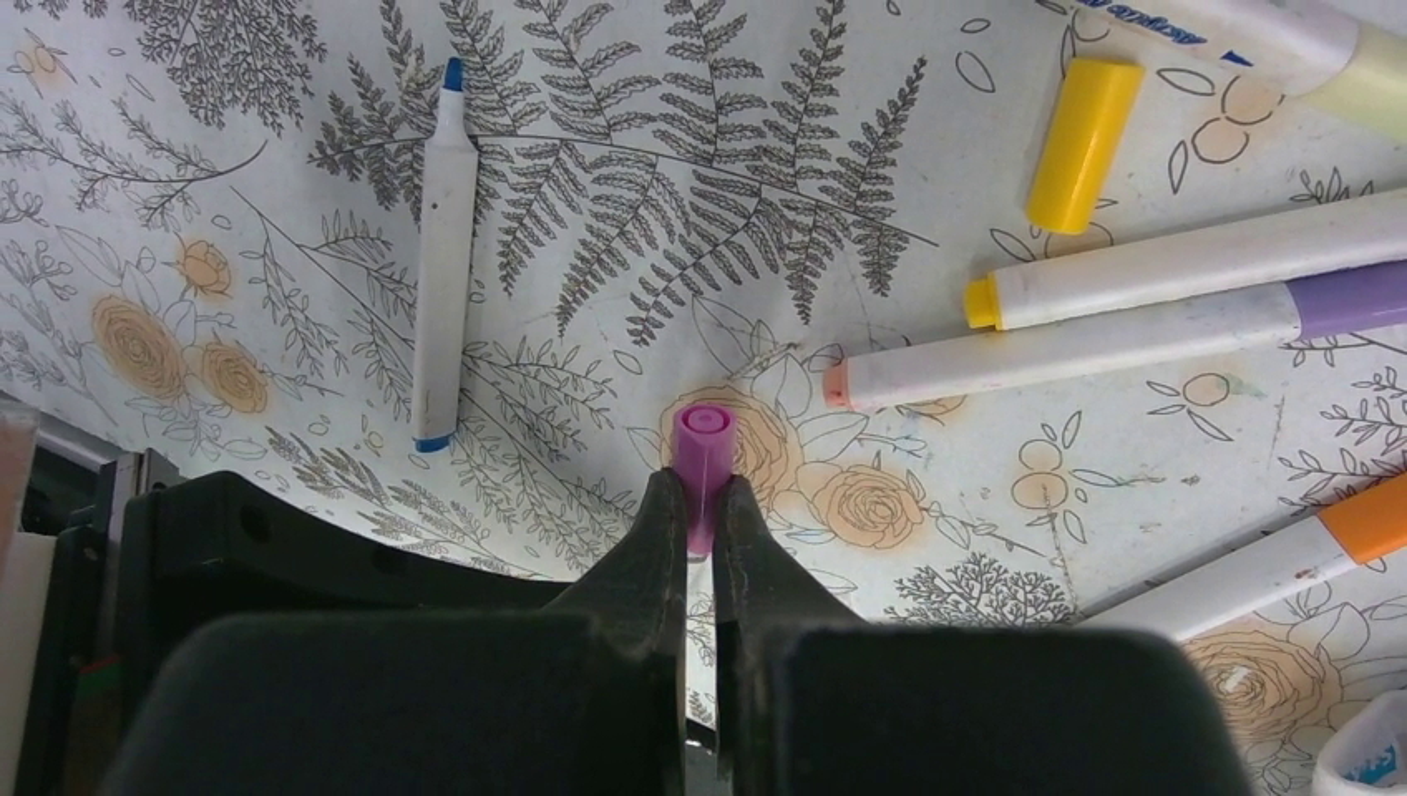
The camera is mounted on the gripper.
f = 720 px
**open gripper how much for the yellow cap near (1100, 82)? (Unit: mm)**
12 mm

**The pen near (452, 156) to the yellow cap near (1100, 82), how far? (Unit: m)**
0.139 m

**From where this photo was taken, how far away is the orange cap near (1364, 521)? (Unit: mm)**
149 mm

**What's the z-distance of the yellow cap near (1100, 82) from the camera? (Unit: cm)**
12.7 cm

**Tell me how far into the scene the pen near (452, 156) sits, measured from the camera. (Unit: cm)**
17.1 cm

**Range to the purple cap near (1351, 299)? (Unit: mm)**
130 mm

